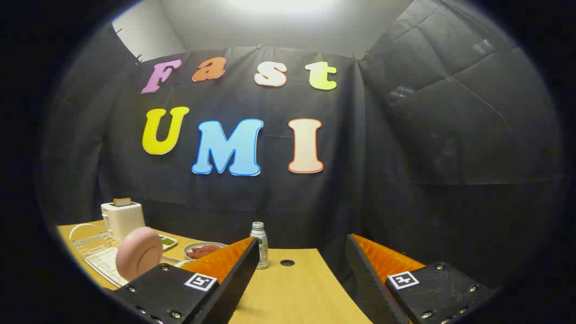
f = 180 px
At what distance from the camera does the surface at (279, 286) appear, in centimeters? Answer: I'd say 37.4 cm.
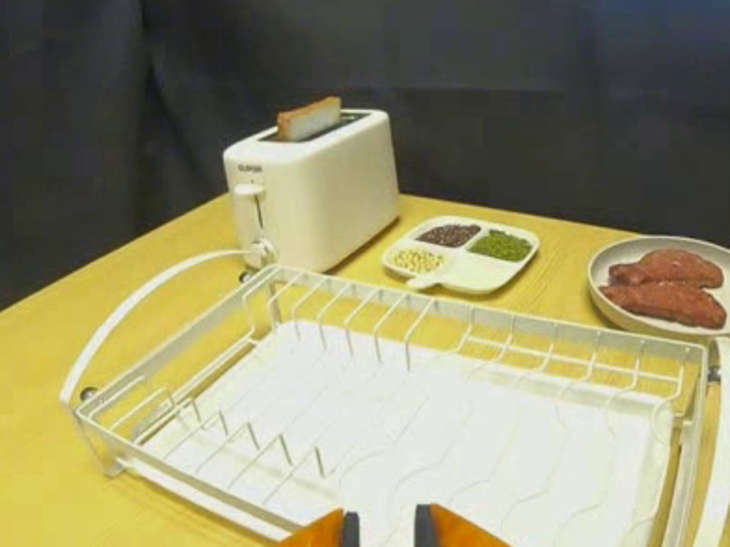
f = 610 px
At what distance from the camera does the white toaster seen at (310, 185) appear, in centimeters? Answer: I'd say 64.0 cm.
